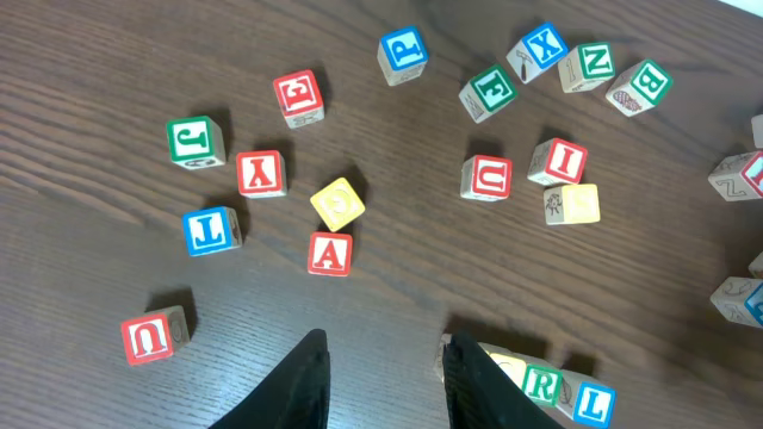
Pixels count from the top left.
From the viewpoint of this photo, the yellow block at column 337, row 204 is 28 cm away.
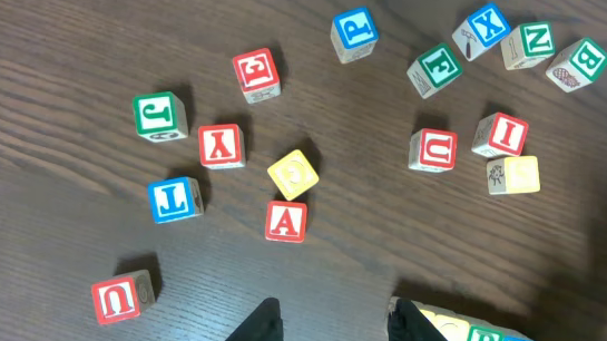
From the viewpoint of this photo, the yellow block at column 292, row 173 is 28 cm away.
